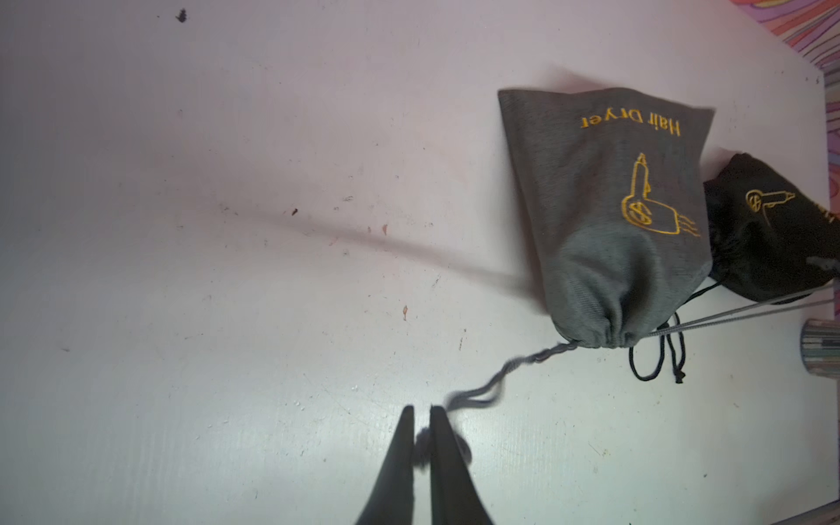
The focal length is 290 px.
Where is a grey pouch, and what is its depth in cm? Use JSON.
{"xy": [605, 150], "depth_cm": 25.0}
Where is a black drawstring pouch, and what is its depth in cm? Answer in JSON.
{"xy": [765, 221], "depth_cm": 32.2}
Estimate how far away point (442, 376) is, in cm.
24.1
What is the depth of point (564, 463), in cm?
28.1
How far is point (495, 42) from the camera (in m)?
0.273
